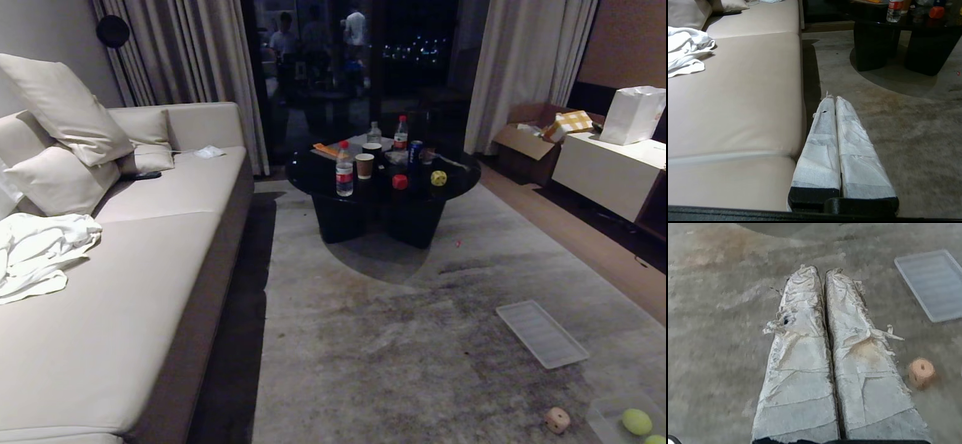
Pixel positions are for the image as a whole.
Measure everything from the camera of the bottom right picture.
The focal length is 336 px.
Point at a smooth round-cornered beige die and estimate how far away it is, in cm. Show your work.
Location: (921, 372)
Edge pixels: (910, 382), (931, 361)
Span in pixels = √((931 - 910)² + (382 - 361)²) = 30 px
Real span ≈ 6.8 cm
Depth = focal length · real span / span in pixels = 336 · 6.8 / 30 = 76.2 cm
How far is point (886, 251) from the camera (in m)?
1.138
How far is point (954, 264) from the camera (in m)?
1.056
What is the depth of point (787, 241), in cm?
122.0
